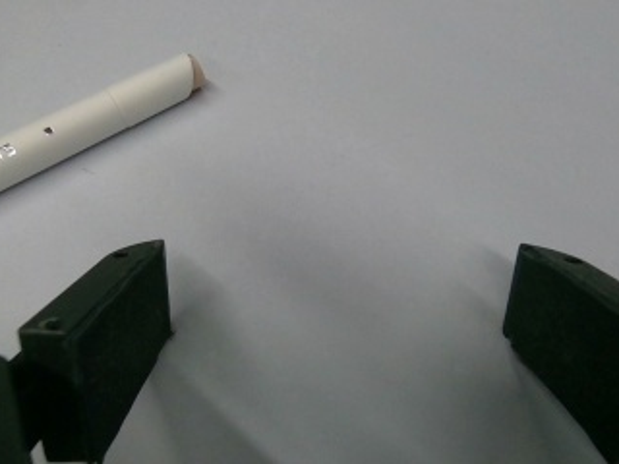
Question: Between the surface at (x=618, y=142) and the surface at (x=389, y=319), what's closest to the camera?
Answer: the surface at (x=389, y=319)

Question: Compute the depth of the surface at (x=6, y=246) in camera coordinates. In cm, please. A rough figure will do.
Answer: around 11 centimetres

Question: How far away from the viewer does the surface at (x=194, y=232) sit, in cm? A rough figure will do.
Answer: around 11 centimetres

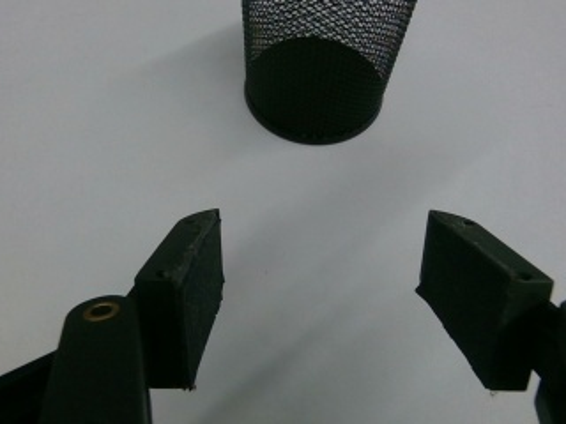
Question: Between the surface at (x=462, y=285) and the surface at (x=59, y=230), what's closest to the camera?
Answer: the surface at (x=462, y=285)

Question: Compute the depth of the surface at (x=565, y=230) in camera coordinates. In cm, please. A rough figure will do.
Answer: around 20 centimetres

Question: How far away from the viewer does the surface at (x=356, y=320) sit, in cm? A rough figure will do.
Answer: around 18 centimetres

